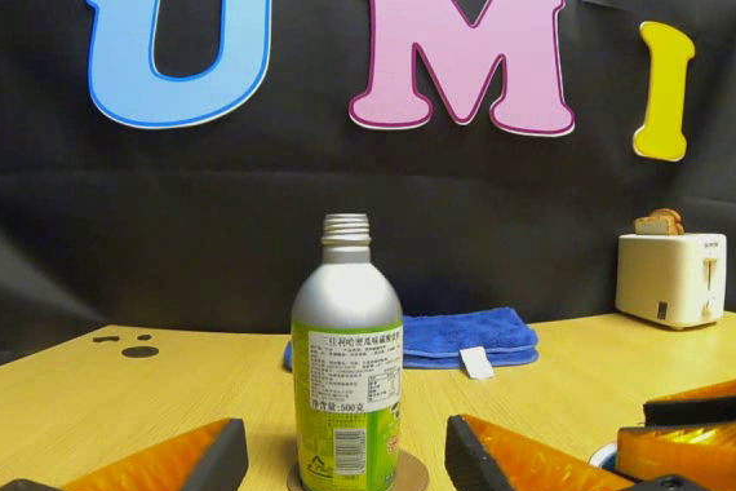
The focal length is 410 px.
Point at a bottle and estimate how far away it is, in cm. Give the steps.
Pixel: (347, 306)
Edges: (292, 358), (402, 358)
Span in pixels = 402 − 292 = 110 px
Actual span ≈ 6.2 cm
Depth = focal length × actual span ÷ span in pixels = 410 × 6.2 ÷ 110 = 23.1 cm
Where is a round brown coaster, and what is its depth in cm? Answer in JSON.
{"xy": [411, 483], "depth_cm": 24.0}
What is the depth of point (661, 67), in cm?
57.5
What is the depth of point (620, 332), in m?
0.557
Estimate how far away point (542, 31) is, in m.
0.535
